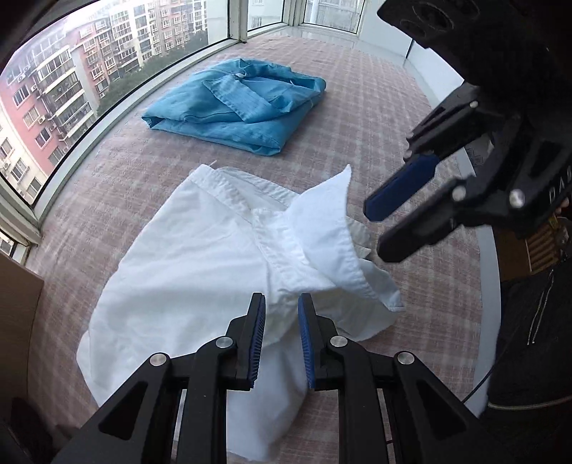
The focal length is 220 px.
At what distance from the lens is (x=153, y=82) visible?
355 millimetres

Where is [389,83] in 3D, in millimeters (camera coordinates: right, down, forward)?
(334, -495, 494)

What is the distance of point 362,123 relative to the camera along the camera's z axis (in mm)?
347

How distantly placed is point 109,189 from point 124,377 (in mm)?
249

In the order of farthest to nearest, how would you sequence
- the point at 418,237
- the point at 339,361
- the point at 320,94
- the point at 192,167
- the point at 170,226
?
the point at 320,94 > the point at 192,167 > the point at 170,226 > the point at 418,237 > the point at 339,361

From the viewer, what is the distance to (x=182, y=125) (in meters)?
0.280

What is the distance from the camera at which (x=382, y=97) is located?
42.7 cm

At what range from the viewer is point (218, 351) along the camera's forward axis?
68 mm

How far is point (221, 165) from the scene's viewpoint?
26.8 cm

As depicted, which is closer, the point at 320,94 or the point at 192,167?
the point at 192,167

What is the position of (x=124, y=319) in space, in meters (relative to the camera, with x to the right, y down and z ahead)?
(-0.145, 0.071, 0.154)

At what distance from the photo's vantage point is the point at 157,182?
249mm

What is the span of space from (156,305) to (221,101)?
302 mm

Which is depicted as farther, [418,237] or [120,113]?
[120,113]

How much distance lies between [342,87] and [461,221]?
1.617 ft

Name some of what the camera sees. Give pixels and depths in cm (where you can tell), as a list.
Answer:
- folded blue garment (236, 103): 27.9 cm
- crumpled white shirt (200, 250)

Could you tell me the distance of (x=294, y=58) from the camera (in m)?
0.491

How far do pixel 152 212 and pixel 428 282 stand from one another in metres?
0.348
